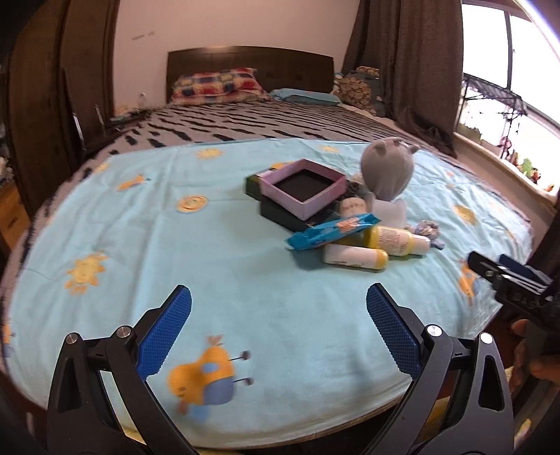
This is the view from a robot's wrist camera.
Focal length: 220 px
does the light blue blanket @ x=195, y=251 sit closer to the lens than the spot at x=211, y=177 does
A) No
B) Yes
B
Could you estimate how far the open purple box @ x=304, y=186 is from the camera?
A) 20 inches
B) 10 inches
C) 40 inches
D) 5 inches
B
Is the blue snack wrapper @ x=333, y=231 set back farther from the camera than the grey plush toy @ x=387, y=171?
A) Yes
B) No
B
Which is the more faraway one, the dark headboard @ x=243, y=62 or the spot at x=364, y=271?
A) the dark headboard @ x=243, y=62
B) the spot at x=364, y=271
A
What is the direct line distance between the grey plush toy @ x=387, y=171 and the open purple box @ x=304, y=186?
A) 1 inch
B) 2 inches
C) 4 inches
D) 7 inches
C
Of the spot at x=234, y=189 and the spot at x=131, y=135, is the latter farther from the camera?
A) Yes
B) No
A
